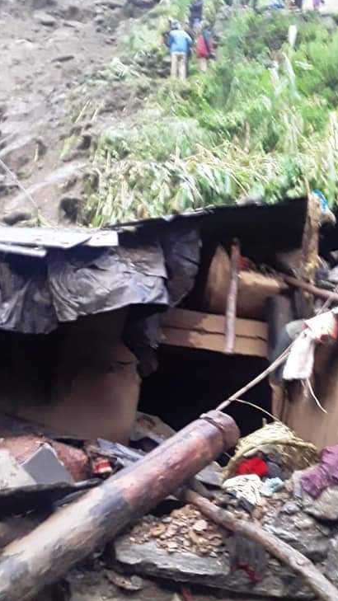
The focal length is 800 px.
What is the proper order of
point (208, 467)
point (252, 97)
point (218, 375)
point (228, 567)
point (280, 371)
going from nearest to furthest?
point (228, 567)
point (208, 467)
point (280, 371)
point (218, 375)
point (252, 97)

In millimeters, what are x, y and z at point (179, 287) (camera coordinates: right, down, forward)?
(71, -91, 5559)

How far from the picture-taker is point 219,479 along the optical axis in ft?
15.5

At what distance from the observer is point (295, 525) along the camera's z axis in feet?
13.7

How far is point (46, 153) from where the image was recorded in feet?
43.2

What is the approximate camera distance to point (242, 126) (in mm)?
11088

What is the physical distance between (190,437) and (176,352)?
2368 mm

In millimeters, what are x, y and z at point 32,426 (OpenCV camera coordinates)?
(-900, 832, 5265)

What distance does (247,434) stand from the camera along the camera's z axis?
703 centimetres

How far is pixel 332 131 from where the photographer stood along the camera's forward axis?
31.6 feet

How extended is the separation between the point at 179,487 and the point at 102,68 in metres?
12.1

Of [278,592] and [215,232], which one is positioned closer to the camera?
[278,592]

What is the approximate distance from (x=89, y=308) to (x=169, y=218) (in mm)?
999

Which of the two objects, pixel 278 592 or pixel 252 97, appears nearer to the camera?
pixel 278 592

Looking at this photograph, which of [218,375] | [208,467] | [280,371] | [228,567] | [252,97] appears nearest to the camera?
[228,567]

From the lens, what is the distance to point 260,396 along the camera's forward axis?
22.8ft

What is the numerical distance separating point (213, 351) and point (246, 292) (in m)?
0.61

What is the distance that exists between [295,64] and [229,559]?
34.0 feet

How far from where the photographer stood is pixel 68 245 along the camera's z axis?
4.67m

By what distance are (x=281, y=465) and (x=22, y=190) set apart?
8331mm

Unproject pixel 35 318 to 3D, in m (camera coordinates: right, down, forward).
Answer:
(-0.79, 0.11, 4.71)

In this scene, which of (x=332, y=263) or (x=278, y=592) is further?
(x=332, y=263)

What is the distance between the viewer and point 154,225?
5366 millimetres
